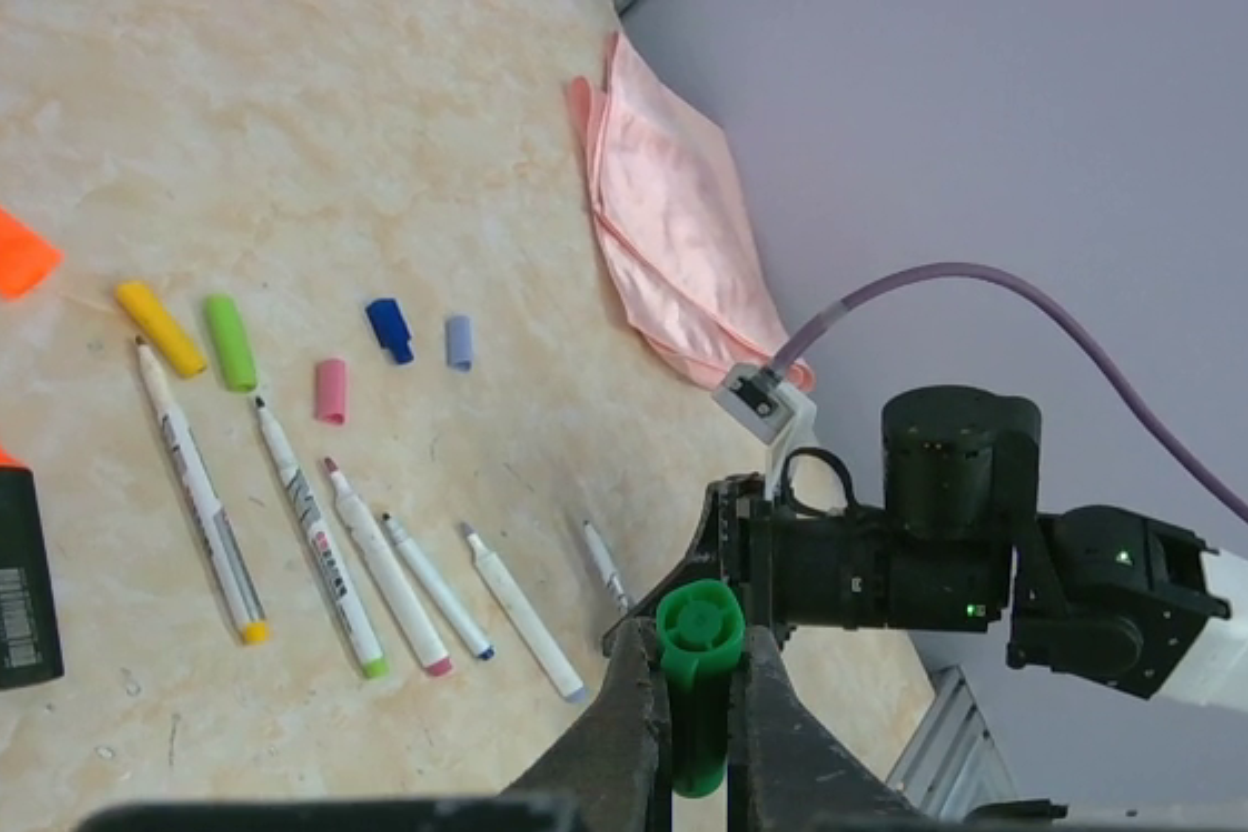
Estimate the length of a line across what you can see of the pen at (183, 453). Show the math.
Actual size ≈ 13.3 cm
Edge pixels: (138, 338), (259, 642)
Size in the image = √((259 - 138)² + (642 - 338)²) = 327 px
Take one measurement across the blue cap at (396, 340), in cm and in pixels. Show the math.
Actual size ≈ 3.6 cm
Edge pixels: (376, 299), (408, 363)
Size in the image = √((408 - 376)² + (363 - 299)²) = 72 px
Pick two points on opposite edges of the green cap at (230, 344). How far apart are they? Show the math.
Actual size ≈ 4.4 cm
Edge pixels: (216, 294), (244, 390)
Size in the image = √((244 - 216)² + (390 - 294)²) = 100 px
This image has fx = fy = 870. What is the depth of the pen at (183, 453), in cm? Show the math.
Distance = focal length × actual size / size in the image = 870 × 13.3 / 327 = 35.4 cm
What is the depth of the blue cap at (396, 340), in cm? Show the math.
Distance = focal length × actual size / size in the image = 870 × 3.6 / 72 = 43.5 cm
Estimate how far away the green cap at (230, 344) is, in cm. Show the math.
Distance = focal length × actual size / size in the image = 870 × 4.4 / 100 = 38.3 cm
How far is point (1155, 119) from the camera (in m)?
0.654
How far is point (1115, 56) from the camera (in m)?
0.655
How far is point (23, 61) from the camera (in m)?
0.354
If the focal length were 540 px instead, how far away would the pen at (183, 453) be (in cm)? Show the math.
Distance = focal length × actual size / size in the image = 540 × 13.3 / 327 = 22.0 cm
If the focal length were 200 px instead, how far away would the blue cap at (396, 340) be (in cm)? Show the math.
Distance = focal length × actual size / size in the image = 200 × 3.6 / 72 = 10.0 cm
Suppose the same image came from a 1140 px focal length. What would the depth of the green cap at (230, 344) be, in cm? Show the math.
Distance = focal length × actual size / size in the image = 1140 × 4.4 / 100 = 50.2 cm
